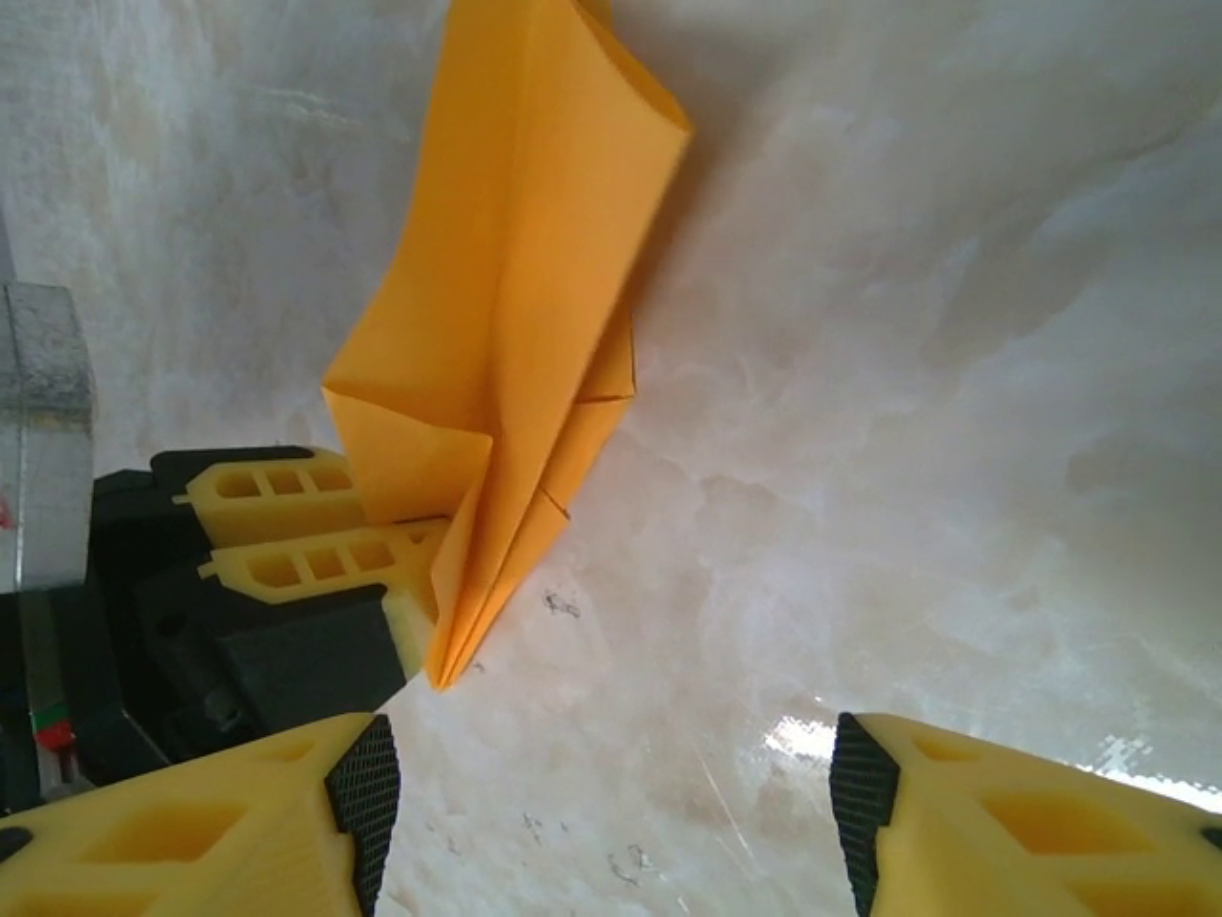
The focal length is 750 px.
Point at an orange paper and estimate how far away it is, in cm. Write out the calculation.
Pixel: (478, 390)
Edge pixels: (377, 296), (632, 383)
Apparent span = √((632 − 377)² + (383 − 296)²) = 269 px
Physical span ≈ 6.3 cm
Distance = focal length × physical span ÷ apparent span = 750 × 6.3 ÷ 269 = 17.6 cm
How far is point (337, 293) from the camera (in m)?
0.27
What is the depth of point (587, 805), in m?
0.21
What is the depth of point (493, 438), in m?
0.19
